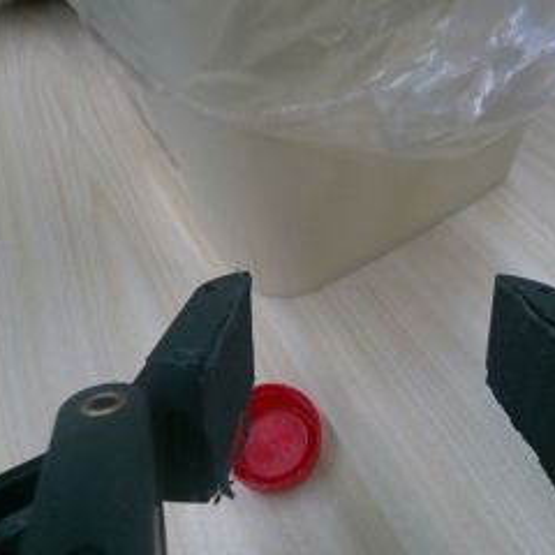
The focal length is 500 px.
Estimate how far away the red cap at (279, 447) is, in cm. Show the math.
Real span ≈ 3.2 cm
Edge pixels: (269, 491), (294, 388)
Apparent span = √((294 - 269)² + (491 - 388)²) = 106 px
Depth = focal length · real span / apparent span = 500 · 3.2 / 106 = 15.1 cm
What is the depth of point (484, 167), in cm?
20.4
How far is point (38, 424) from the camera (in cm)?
17.4
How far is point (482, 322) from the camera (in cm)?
18.6
